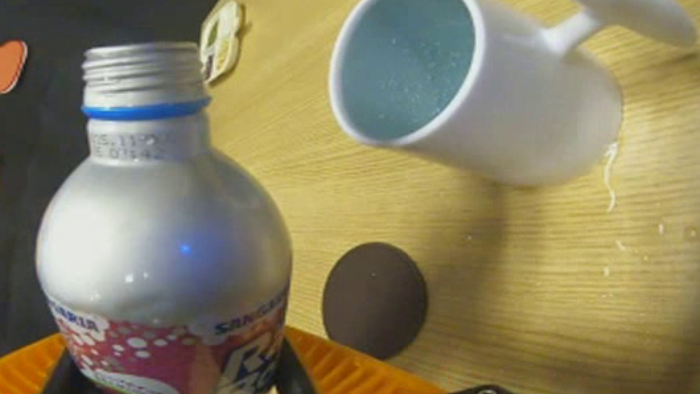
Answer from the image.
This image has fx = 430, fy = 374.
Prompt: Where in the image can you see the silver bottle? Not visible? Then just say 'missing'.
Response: x=164, y=243

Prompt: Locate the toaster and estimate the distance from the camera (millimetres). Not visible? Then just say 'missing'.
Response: missing

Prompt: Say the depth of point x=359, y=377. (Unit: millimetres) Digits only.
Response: 105

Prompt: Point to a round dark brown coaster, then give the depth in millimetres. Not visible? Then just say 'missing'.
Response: x=374, y=299, 207 mm

